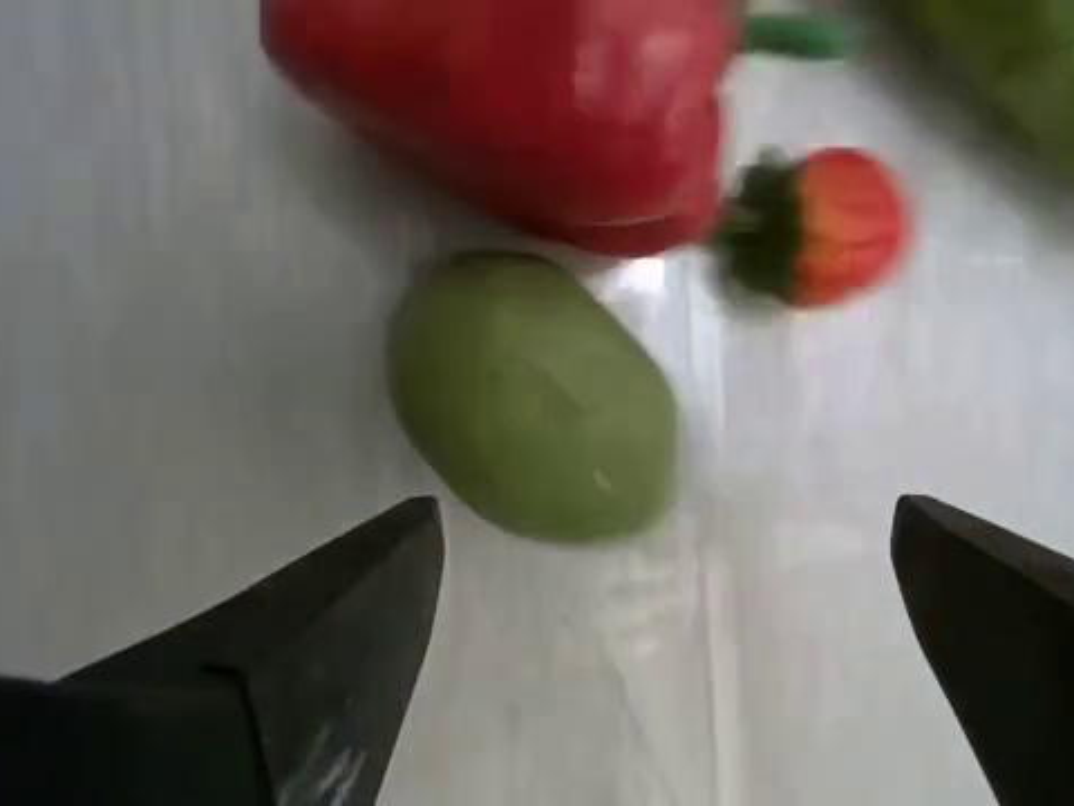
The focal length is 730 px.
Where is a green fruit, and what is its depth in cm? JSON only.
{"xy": [535, 406], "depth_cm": 12.9}
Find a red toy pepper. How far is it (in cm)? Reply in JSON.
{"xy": [540, 99], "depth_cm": 10.3}
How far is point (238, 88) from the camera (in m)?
0.15
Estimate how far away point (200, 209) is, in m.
0.15
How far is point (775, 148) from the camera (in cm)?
17.0
